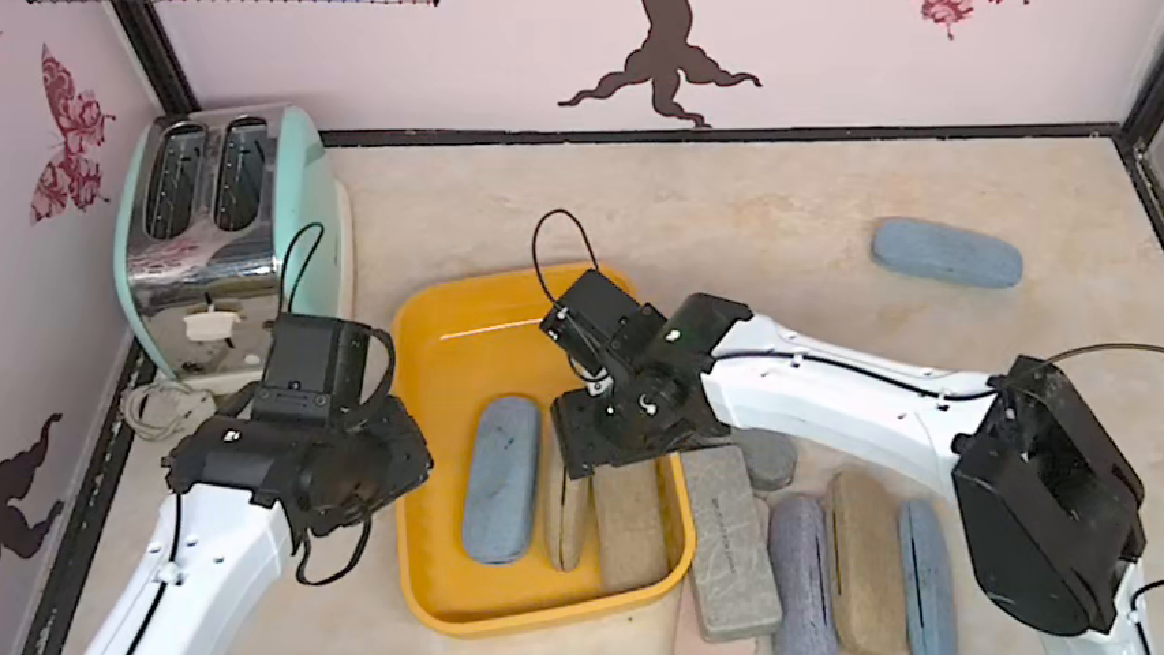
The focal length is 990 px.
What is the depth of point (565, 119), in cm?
126.1
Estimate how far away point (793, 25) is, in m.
1.183
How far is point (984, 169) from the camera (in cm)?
121.0
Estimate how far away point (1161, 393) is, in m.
1.005
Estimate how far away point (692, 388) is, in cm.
63.4
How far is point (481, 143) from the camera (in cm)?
125.5
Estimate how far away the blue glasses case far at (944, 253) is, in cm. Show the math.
Endpoints: (870, 234), (1019, 272)
True size ≈ 16.3 cm
Size in pixels = √((1019 − 870)² + (272 − 234)²) = 154 px
Depth = focal length × true size / size in pixels = 990 × 16.3 / 154 = 104.8 cm
